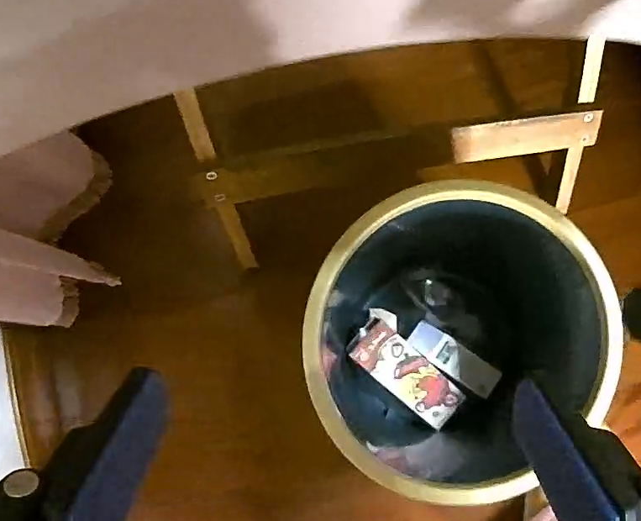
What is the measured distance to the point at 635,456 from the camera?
1.734 ft

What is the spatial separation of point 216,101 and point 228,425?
41.0cm

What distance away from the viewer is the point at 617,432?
535mm

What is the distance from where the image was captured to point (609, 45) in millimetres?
620

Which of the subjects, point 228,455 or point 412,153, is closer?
point 412,153

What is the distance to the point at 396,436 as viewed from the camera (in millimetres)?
487

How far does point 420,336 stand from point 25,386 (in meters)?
0.48

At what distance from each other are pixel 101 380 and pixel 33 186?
0.833 ft

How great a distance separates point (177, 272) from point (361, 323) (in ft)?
0.74

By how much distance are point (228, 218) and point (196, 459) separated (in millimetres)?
288

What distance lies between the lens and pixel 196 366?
587 mm

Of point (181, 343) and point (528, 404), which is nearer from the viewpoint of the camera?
point (528, 404)

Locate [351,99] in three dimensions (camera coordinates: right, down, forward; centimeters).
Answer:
(3.9, -20.5, 64.2)

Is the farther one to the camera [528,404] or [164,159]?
[164,159]

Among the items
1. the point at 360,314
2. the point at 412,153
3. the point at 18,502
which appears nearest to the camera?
the point at 18,502

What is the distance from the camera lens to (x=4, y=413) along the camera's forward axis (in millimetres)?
510

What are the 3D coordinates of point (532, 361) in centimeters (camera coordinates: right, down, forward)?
(20.6, 10.1, 47.2)

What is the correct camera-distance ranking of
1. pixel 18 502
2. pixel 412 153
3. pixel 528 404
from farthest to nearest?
pixel 412 153
pixel 528 404
pixel 18 502

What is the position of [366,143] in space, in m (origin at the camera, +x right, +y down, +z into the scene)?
(0.042, -0.105, 0.459)

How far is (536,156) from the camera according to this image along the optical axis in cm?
59.8

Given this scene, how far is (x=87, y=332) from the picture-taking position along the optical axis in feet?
1.96

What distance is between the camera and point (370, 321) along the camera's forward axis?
546 millimetres

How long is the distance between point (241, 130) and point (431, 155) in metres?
0.27
